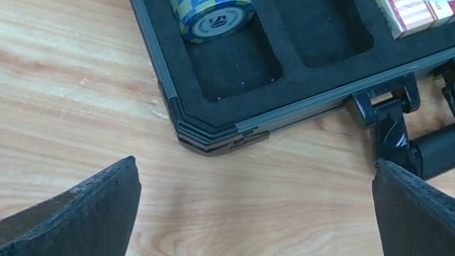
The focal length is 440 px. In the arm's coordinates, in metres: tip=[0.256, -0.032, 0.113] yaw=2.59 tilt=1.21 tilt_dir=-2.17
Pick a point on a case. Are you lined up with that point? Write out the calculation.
Case: at (315, 59)
Going straight down, the gripper lands at: (233, 205)
Gap right in the picture: about 0.041 m
Gap up in the picture: about 0.076 m
Picture right, in the arm's axes = (cos(yaw), sin(yaw)) = (cos(2.59), sin(2.59)) = (-0.852, 0.524)
Picture up, in the arm's axes = (-sin(yaw), cos(yaw)) = (-0.524, -0.852)
Move = gap right * picture right + gap up * picture up = 0.041 * (-0.852, 0.524) + 0.076 * (-0.524, -0.852) = (-0.075, -0.043) m
New position = tip + move = (0.256, -0.032) + (-0.075, -0.043) = (0.181, -0.075) m
Length of the move = sqrt((-0.075)^2 + (-0.043)^2) = 0.086 m
Lined up (within 0.02 m)? 0.086 >= 0.02, so no
